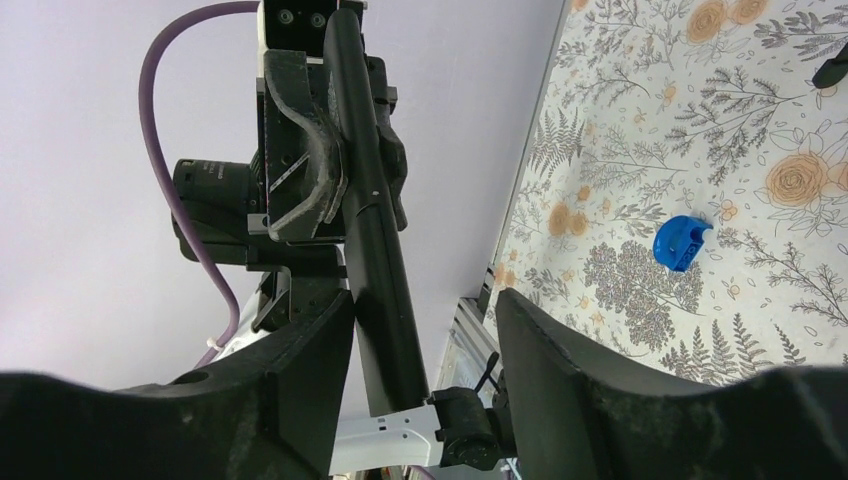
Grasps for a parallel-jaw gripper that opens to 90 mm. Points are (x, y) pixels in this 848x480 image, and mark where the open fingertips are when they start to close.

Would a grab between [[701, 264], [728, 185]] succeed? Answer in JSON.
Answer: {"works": false, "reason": "misses"}

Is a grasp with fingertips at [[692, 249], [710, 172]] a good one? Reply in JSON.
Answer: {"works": false, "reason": "slips"}

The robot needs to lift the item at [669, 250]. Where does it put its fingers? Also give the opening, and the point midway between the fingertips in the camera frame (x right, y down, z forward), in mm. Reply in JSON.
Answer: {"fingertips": [[676, 210], [692, 280]], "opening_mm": 67, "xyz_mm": [231, 0, 386]}

